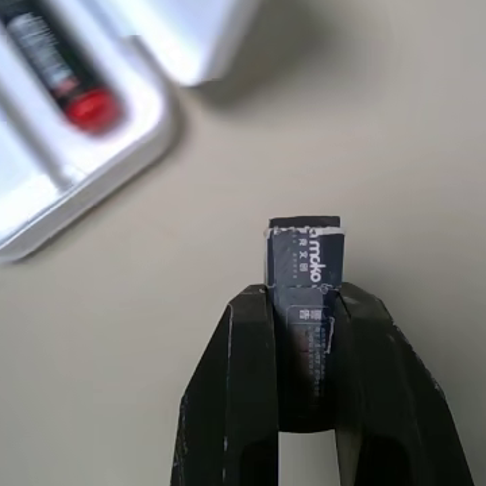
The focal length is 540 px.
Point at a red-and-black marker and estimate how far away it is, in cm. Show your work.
Position in the image: (72, 83)
Opposite edges: (17, 48), (55, 20)
Size in the image = √((55 − 17)² + (48 − 20)²) = 47 px
Actual size ≈ 1.5 cm
Depth = focal length × actual size ÷ size in the image = 540 × 1.5 ÷ 47 = 17.2 cm
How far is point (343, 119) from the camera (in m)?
0.190
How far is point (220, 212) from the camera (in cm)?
18.6
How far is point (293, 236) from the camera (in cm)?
11.4
